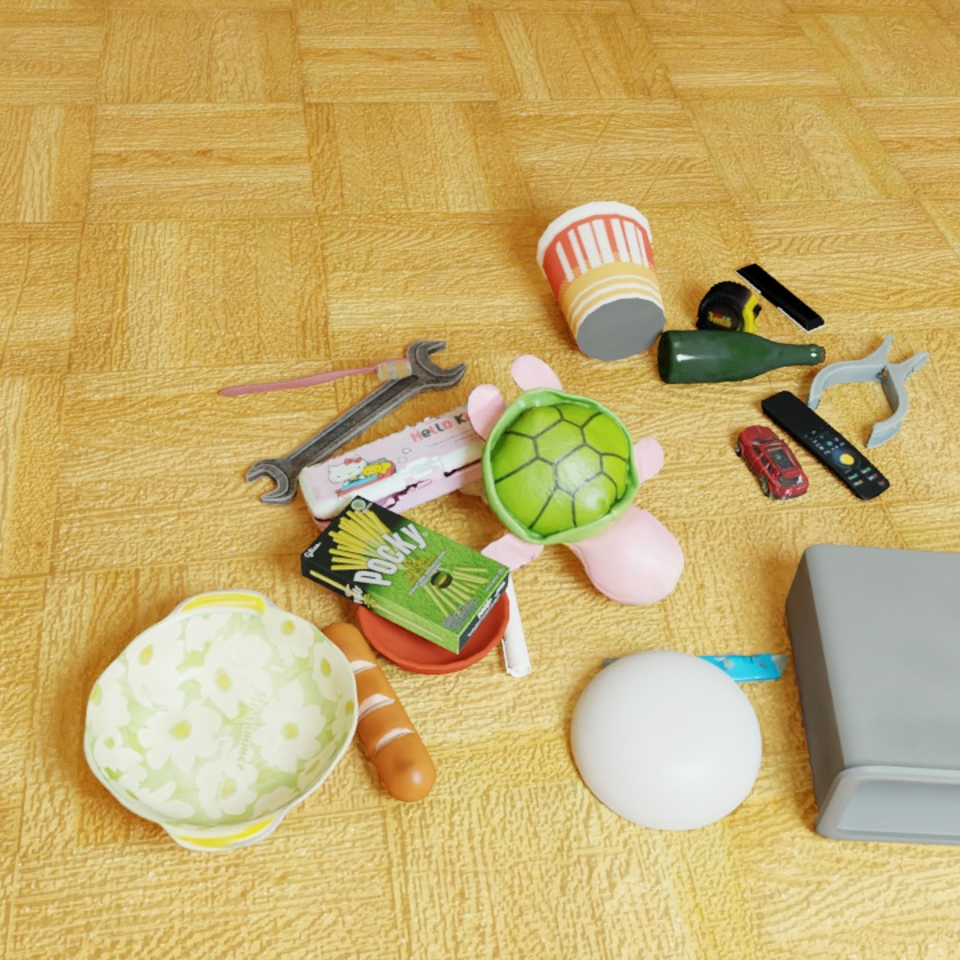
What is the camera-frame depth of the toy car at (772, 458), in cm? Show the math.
Edge pixels: (747, 427), (794, 498)
True size across the line of sight ≈ 8.1 cm
Size in the image = √((794 - 747)² + (498 - 427)²) = 85 px
Focal length ≈ 1220 px
Distance = focal length · true size / size in the image = 1220 · 8.1 / 85 = 116.3 cm
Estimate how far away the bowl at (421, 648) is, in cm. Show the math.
Edge pixels: (359, 628), (509, 613)
True size across the line of sight ≈ 12.3 cm
Size in the image = √((509 - 359)² + (628 - 613)²) = 151 px
Distance = focal length · true size / size in the image = 1220 · 12.3 / 151 = 99.4 cm
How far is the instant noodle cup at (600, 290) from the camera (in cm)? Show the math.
Edge pixels: (605, 201), (605, 360)
True size across the line of sight ≈ 16.5 cm
Size in the image = 360 - 201 = 159 px
Distance = focal length · true size / size in the image = 1220 · 16.5 / 159 = 126.6 cm
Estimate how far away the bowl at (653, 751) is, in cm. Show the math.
Edge pixels: (569, 739), (762, 739)
True size across the line of sight ≈ 14.8 cm
Size in the image = 762 - 569 = 193 px
Distance = focal length · true size / size in the image = 1220 · 14.8 / 193 = 93.6 cm
